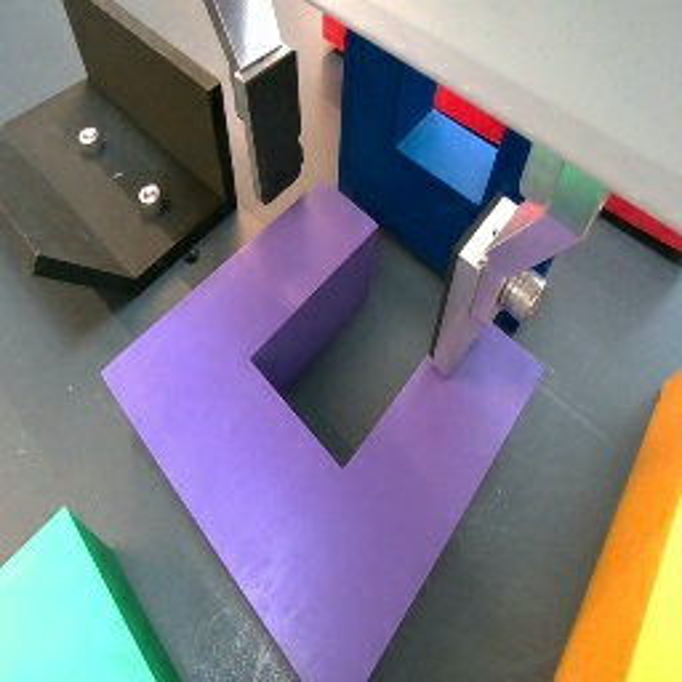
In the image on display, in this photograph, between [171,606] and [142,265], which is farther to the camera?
[142,265]

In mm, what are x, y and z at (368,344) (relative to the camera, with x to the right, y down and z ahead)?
(15, 1, 171)

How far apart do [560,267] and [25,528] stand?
0.228 metres

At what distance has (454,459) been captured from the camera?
132 millimetres

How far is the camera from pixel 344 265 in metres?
0.153

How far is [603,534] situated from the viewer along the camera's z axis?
0.463 feet

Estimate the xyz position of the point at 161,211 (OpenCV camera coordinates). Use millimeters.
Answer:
(-80, -45, 191)

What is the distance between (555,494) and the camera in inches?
5.77

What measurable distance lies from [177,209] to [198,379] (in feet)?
0.290

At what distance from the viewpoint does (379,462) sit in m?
0.125

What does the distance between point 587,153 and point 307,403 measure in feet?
0.379

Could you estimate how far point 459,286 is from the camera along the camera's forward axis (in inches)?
4.54

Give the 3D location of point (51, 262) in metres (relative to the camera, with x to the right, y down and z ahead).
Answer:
(-0.096, -0.020, 0.141)

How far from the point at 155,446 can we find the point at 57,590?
0.033 meters

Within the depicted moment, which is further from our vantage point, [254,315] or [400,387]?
[400,387]

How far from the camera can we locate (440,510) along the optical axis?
0.385 ft

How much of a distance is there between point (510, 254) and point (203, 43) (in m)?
0.251

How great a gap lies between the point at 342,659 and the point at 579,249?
0.183m

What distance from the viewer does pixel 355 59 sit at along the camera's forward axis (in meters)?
0.166

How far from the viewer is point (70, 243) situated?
0.159 meters

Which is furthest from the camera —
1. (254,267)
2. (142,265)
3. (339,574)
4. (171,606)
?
(142,265)

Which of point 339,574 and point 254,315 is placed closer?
point 339,574

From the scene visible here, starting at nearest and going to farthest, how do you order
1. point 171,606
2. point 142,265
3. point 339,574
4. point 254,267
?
point 339,574 → point 171,606 → point 254,267 → point 142,265
